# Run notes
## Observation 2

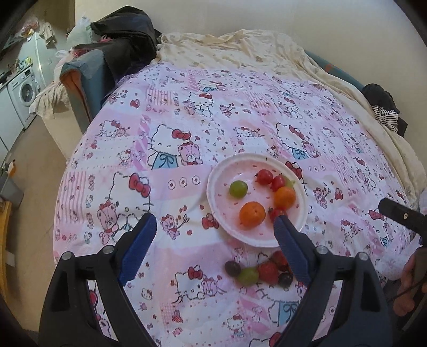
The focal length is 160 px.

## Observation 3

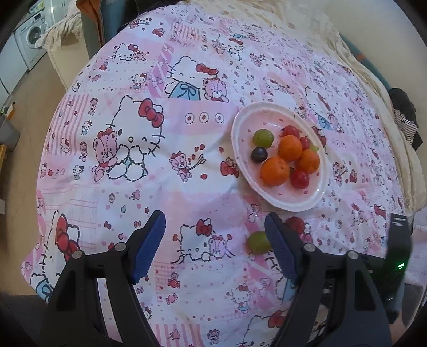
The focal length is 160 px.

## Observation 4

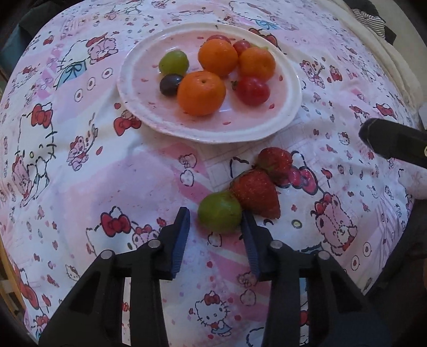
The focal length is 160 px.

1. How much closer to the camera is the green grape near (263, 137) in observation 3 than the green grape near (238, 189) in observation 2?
1.7 inches
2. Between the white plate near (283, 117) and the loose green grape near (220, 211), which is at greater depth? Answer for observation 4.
the white plate
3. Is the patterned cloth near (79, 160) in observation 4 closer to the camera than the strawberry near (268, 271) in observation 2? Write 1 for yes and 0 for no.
1
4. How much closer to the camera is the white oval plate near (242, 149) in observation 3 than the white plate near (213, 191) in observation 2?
1.7 inches
